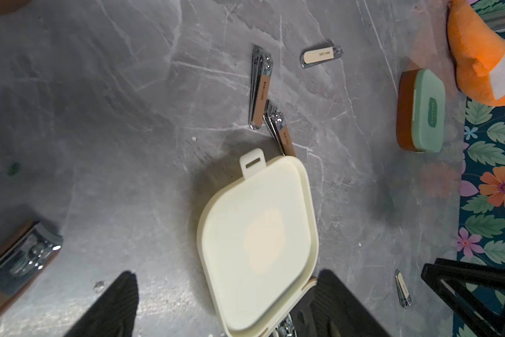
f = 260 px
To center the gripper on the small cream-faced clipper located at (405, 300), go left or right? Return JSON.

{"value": "right"}

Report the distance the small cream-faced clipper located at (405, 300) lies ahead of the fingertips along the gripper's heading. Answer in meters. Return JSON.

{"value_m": 0.176}

